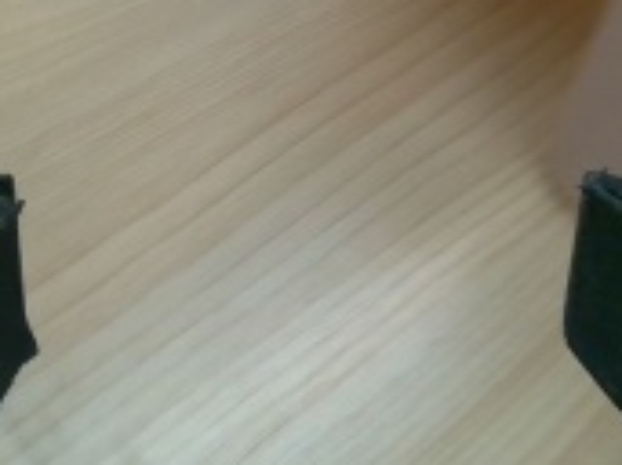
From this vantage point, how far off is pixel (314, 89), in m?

0.254 meters

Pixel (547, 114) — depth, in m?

0.254 meters

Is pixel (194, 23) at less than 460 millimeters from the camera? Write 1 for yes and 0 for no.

1

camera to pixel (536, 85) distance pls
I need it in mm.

259 millimeters

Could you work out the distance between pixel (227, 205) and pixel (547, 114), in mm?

104 millimeters

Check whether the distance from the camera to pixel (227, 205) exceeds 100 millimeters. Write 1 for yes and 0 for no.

1

